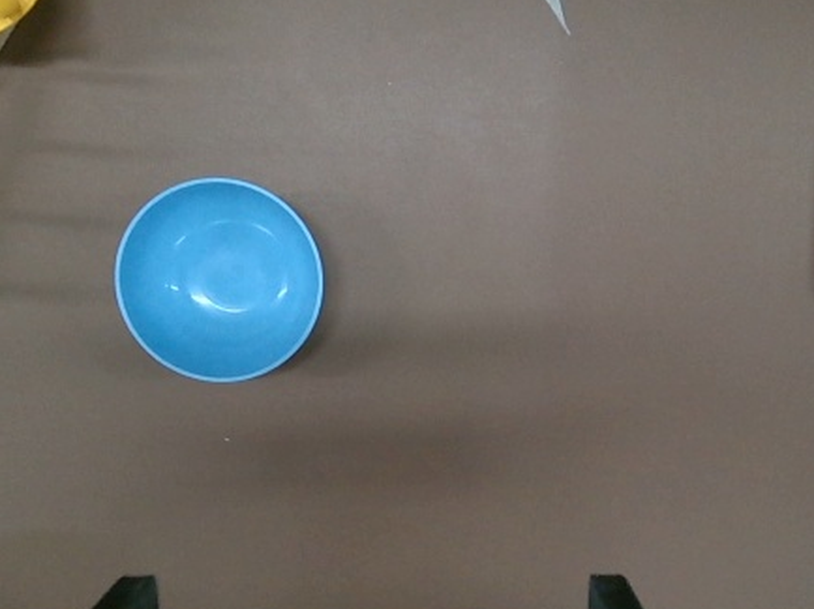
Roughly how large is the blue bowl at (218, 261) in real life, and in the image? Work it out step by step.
True size ≈ 13.5 cm
Opposite edges: (115, 280), (321, 280)
Size in pixels = 321 - 115 = 206 px
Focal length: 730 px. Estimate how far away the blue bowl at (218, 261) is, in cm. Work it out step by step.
Depth = focal length × true size / size in pixels = 730 × 13.5 / 206 = 47.8 cm
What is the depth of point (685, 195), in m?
0.538
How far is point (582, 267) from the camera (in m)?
0.541
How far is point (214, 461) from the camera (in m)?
0.545
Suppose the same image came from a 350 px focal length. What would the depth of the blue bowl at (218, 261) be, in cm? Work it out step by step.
Depth = focal length × true size / size in pixels = 350 × 13.5 / 206 = 22.9 cm
